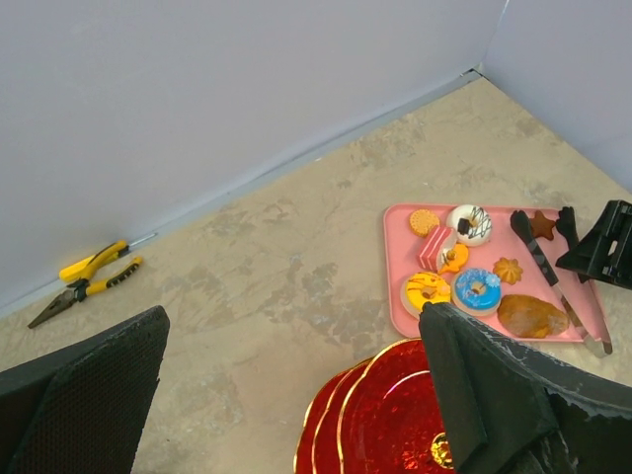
sensor-to-pixel column 204, row 93 distance ... 55.5 centimetres
camera range to pixel column 46, row 434 ... 7.8 centimetres
pixel column 328, row 167 depth from viewpoint ... 72.1 centimetres
pixel column 8, row 290 z-depth ... 58.5 centimetres
pixel column 104, row 277 z distance from camera ... 60.4 centimetres
point-to-point distance pixel column 204, row 93–pixel column 46, row 434 ... 53.5 centimetres
pixel column 311, row 127 range from camera ... 72.4 centimetres
pixel column 2, row 32 distance from viewpoint ... 38.5 centimetres
